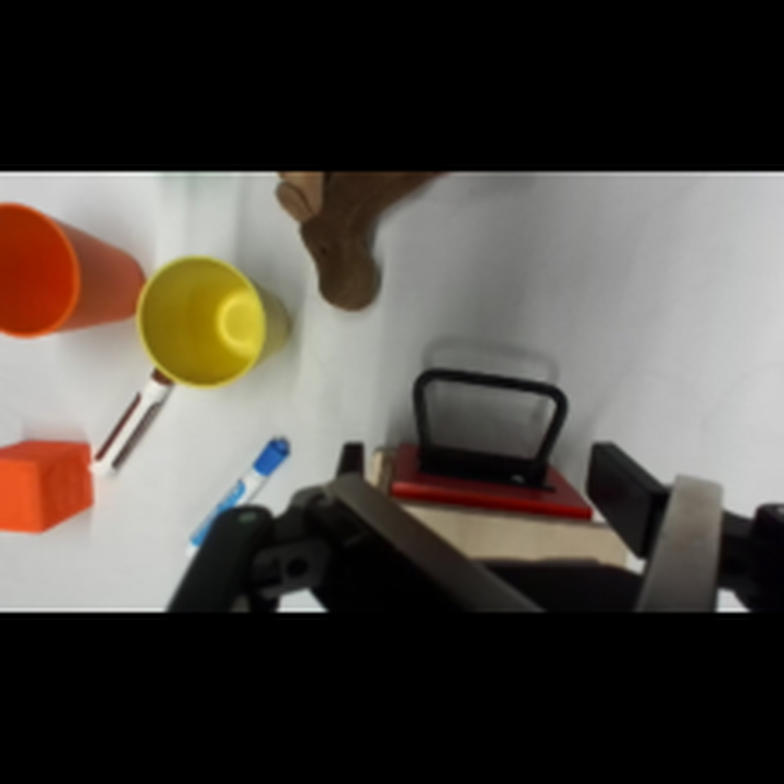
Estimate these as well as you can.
> Across, is the yellow cup at pixel (201, 323) bigger than 0.2 meters?
A. Yes
B. No
B
> The orange block at pixel (43, 484) is how far from the orange cup at pixel (54, 274)?
A. 0.080 meters
B. 0.158 meters
C. 0.020 meters
D. 0.040 meters
B
